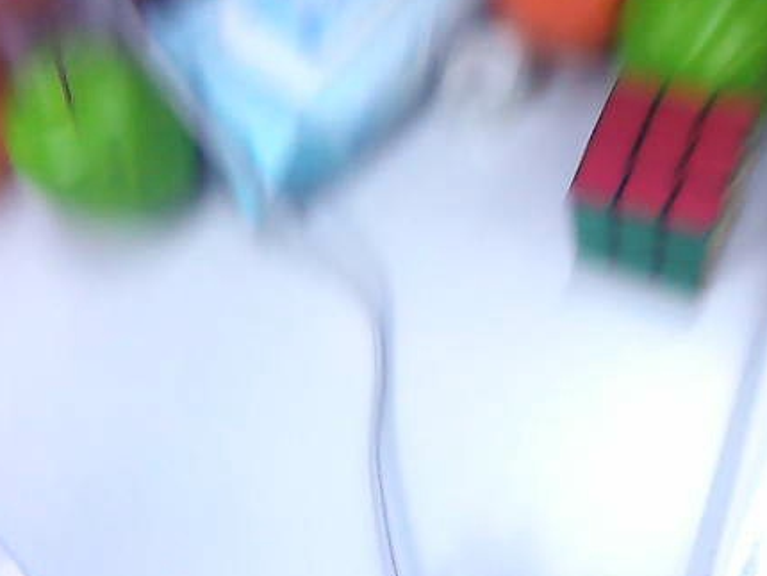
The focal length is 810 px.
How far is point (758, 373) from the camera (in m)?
0.33
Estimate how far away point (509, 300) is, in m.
0.36
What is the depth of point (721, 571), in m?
0.30
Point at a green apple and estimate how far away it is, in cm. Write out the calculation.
Position in the image: (95, 136)
Endpoints: (31, 179), (158, 91)
Size in pixels = √((158 - 31)² + (179 - 91)²) = 155 px
True size ≈ 6.7 cm
Depth = focal length × true size / size in pixels = 810 × 6.7 / 155 = 35.0 cm
